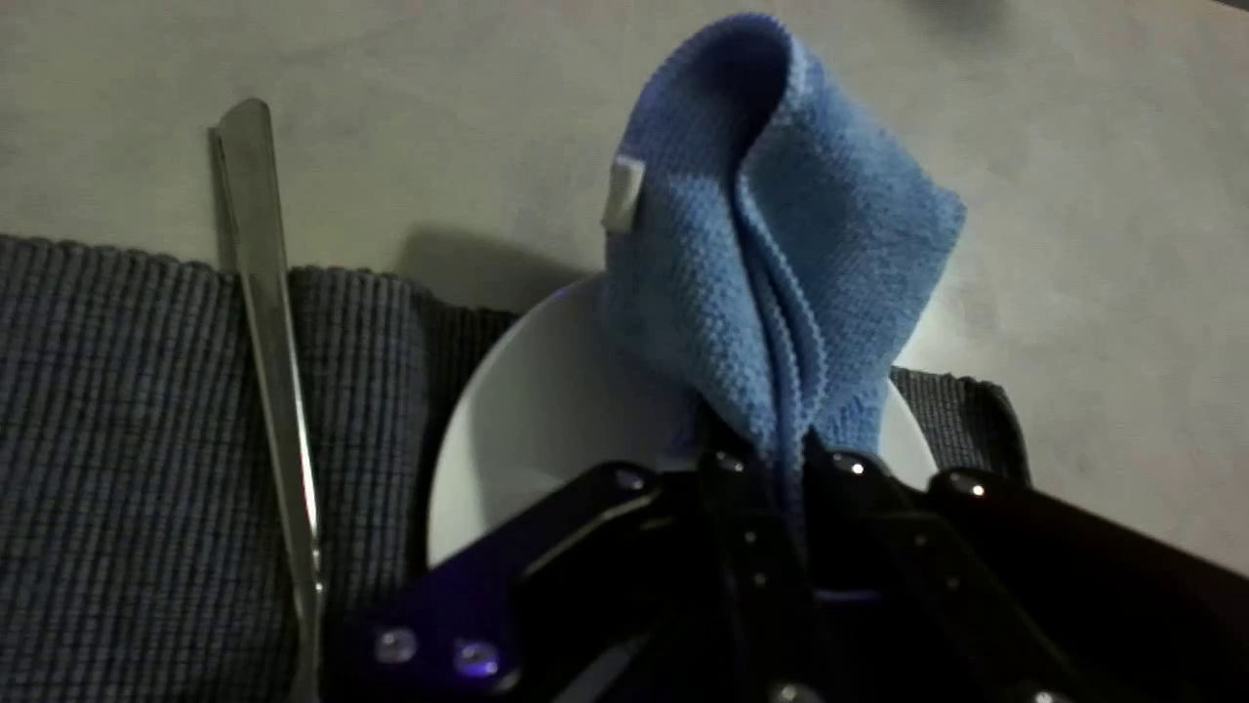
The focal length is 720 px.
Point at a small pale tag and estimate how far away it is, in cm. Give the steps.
Location: (623, 193)
Edge pixels: (616, 234), (629, 158)
Size in the image = √((629 - 616)² + (234 - 158)²) = 77 px
Actual size ≈ 1.6 cm
Depth = focal length · actual size / size in the image = 720 · 1.6 / 77 = 15.0 cm
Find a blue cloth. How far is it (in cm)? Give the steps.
Location: (782, 254)
Edge pixels: (631, 115), (890, 369)
Size in the image = √((890 - 631)² + (369 - 115)²) = 363 px
Actual size ≈ 7.9 cm
Depth = focal length · actual size / size in the image = 720 · 7.9 / 363 = 15.7 cm
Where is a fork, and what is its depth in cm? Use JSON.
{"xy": [278, 391], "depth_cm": 15.0}
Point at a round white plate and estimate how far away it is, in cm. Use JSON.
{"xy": [545, 391], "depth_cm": 17.2}
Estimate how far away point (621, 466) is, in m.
0.122
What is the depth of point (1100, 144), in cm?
30.5
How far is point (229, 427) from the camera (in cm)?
14.9
